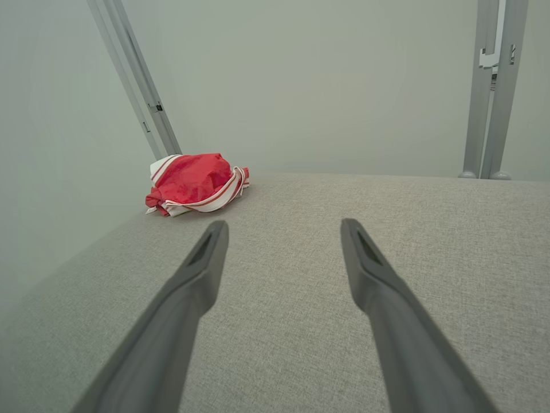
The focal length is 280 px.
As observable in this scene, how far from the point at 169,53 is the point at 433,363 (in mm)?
1061

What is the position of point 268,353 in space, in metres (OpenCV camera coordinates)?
(-0.006, 0.124, 0.238)

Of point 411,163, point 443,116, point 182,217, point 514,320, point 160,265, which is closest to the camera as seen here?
point 514,320

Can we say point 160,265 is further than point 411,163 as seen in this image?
No

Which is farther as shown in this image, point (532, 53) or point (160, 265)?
point (532, 53)

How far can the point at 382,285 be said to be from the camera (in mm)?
80

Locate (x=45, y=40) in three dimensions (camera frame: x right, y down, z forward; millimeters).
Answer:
(-586, -424, 684)

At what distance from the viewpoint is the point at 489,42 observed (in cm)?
52.5

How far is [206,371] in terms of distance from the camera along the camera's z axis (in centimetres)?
24.0

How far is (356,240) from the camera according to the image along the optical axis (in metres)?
0.10

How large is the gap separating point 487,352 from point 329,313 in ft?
0.39

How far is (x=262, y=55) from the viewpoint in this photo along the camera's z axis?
75.6 cm

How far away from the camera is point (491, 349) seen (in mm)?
195

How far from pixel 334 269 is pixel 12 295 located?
0.80 meters

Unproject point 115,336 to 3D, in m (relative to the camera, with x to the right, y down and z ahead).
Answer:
(-0.173, 0.141, 0.300)

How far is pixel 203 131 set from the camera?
1012 millimetres

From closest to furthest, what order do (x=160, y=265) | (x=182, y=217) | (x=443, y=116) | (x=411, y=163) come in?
1. (x=160, y=265)
2. (x=182, y=217)
3. (x=443, y=116)
4. (x=411, y=163)

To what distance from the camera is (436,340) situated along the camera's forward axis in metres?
0.06

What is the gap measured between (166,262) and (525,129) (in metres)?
0.73

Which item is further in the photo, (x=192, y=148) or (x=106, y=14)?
(x=192, y=148)

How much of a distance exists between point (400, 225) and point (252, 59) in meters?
0.65

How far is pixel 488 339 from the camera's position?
0.20 metres

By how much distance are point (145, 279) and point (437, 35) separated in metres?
0.69
